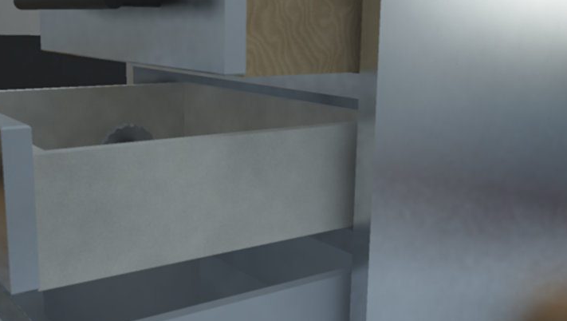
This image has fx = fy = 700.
Of the surface at [117, 70] and the surface at [403, 28], the one with the larger depth is the surface at [117, 70].
The estimated depth of the surface at [150, 298] from the camera is four hundred forty-seven millimetres.
Between the surface at [92, 63] and the surface at [412, 33], the one lying at greater depth is the surface at [92, 63].
